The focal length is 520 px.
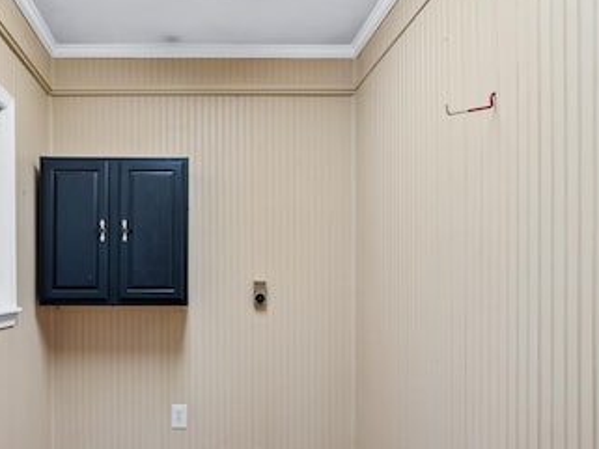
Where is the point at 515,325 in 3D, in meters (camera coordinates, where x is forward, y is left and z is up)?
(1.61, -0.60, -0.29)

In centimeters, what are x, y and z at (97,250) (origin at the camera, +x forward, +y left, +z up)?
(259, 106, -14)

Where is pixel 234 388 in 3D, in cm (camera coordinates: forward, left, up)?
(292, 38, -95)

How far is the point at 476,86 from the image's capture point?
189cm

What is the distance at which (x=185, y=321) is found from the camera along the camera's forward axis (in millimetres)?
2900

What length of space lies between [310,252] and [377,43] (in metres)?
1.15

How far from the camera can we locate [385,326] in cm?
264

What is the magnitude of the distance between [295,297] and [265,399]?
2.02ft

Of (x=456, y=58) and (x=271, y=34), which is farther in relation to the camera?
(x=271, y=34)

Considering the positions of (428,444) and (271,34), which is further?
(271,34)

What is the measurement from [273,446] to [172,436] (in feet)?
1.91

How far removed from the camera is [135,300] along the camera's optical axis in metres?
2.63

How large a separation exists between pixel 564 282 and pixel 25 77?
241 cm

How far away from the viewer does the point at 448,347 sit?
2.01m

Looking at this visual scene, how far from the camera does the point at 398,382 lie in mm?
2454

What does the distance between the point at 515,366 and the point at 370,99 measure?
68.7 inches

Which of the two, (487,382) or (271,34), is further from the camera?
(271,34)

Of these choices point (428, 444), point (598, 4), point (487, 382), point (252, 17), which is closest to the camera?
point (598, 4)

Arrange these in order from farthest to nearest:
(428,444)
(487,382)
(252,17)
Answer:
(252,17) → (428,444) → (487,382)

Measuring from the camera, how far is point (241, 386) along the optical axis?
9.62 ft

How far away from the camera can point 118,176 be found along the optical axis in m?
2.65

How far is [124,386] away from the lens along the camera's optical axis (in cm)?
280

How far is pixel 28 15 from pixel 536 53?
217 cm
